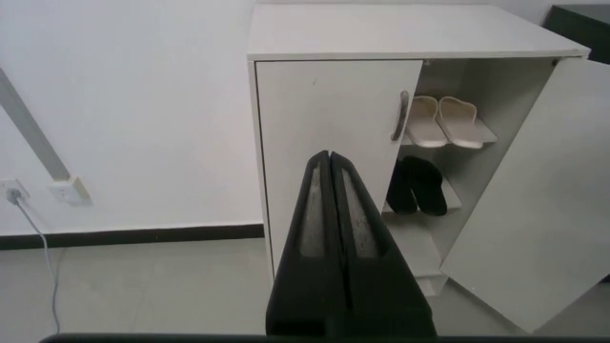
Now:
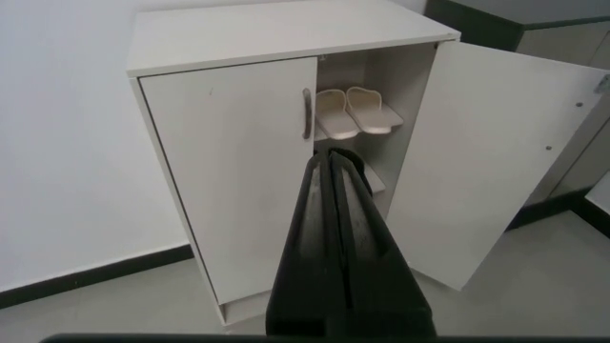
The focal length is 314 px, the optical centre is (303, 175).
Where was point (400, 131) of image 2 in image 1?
[492, 150]
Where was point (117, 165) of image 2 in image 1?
[209, 140]
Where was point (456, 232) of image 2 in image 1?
[536, 267]
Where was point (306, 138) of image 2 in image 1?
[394, 140]
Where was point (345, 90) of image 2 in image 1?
[438, 99]
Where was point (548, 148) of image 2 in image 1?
out of view
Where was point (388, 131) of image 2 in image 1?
[479, 146]
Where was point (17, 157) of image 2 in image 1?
[134, 120]
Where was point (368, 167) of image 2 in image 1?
[446, 181]
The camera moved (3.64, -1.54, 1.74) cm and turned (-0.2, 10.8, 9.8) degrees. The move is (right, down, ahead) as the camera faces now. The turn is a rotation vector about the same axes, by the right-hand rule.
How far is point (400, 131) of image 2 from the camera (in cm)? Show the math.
Match in image 1: (492, 150)
Lens distortion: small
With the camera's turn undone = (492, 150) rotated by (0.2, -10.8, -9.8) degrees = (413, 127)
Parallax in x = 413 − 400 = 13 px
Pixels from centre = 413 − 303 = 110 px
Depth = (focal length × move right − pixels from centre × move ahead) / parallax = (314 × 3.64 − 110 × 1.74) / 13 = (1142.96 − 191.4) / 13 = 951.56 / 13 = 73.2 cm
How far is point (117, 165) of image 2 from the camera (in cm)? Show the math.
Match in image 1: (209, 140)
Lens distortion: small
With the camera's turn undone = (209, 140) rotated by (0.2, -10.8, -9.8) degrees = (135, 159)
Parallax in x = 135 − 117 = 18 px
Pixels from centre = 135 − 303 = -168 px
Depth = (focal length × move right − pixels from centre × move ahead) / parallax = (314 × 3.64 − (-168) × 1.74) / 18 = (1142.96 − (-292.32)) / 18 = 1435.28 / 18 = 79.7 cm
